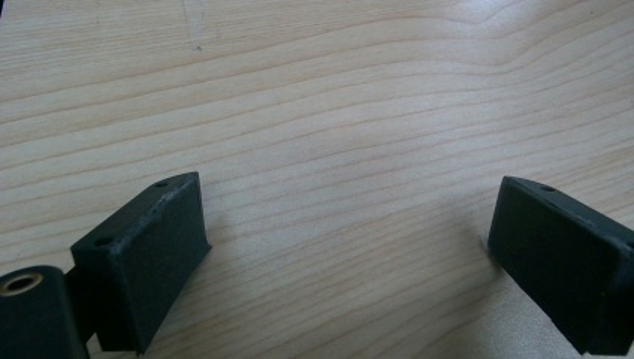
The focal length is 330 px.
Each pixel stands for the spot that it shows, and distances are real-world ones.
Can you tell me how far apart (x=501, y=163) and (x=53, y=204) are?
0.492 ft

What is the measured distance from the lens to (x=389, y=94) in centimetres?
12.4

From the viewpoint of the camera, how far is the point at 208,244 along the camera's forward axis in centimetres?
9.9

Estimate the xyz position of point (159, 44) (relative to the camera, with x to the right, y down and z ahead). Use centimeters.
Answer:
(-6.6, -5.7, 13.5)

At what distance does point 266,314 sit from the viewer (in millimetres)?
90

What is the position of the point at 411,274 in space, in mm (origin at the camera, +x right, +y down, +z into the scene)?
(28, 28, 95)

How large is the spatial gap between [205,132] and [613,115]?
0.497 feet

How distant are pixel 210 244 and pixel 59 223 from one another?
0.161 ft

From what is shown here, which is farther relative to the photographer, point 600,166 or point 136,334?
point 600,166

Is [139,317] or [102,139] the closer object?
[139,317]

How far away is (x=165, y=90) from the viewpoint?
0.12m

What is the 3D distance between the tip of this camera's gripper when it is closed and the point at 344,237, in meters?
0.02

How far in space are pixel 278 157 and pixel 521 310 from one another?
86 millimetres

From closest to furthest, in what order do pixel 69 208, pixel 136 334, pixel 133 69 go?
pixel 136 334
pixel 69 208
pixel 133 69

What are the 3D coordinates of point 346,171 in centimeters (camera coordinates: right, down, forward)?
(1.0, -0.3, 11.0)

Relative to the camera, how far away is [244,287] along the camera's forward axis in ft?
0.31

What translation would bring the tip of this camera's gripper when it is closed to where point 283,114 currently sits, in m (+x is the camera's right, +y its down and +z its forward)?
(-0.022, -0.032, 0.006)

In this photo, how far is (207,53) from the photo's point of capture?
13.2 centimetres

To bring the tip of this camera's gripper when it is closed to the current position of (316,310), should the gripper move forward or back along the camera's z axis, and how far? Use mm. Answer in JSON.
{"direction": "back", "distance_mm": 22}

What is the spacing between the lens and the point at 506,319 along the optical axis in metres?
0.09

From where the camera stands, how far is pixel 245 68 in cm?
12.9

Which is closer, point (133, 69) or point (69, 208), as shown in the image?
point (69, 208)

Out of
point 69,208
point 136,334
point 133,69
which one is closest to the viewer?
point 136,334

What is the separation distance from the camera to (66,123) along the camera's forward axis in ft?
0.39

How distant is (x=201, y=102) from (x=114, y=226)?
0.230 feet

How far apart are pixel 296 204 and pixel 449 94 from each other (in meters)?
0.07

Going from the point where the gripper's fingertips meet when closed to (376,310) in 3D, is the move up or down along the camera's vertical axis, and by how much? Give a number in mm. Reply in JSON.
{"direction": "down", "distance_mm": 29}
